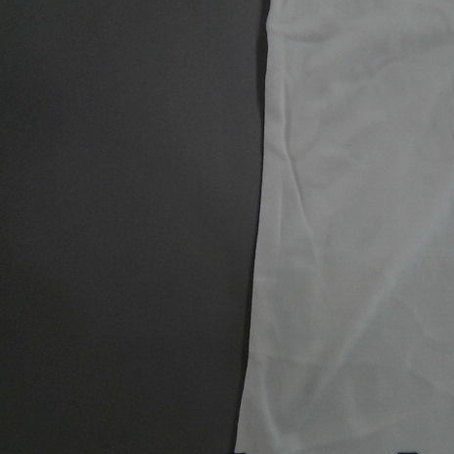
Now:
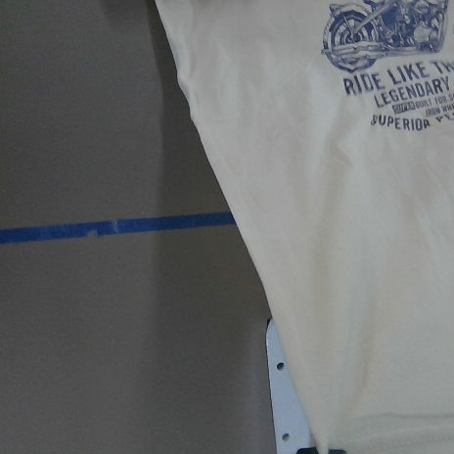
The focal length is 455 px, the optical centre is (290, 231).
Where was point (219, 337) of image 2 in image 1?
out of view
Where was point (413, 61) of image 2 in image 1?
out of view
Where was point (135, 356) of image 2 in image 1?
out of view
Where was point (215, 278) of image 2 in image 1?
out of view
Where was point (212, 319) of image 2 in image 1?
out of view
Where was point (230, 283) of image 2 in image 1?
out of view
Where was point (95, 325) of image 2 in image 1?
out of view
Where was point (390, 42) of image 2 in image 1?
out of view
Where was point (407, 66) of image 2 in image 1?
out of view
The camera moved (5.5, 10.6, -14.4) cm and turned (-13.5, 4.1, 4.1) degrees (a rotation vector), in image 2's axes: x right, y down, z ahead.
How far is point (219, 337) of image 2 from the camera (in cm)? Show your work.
Match in image 1: out of view, so can't triangulate
Depth ≈ 36.5 cm
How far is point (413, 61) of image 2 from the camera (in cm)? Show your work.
Match in image 1: out of view, so can't triangulate
Depth ≈ 36.0 cm
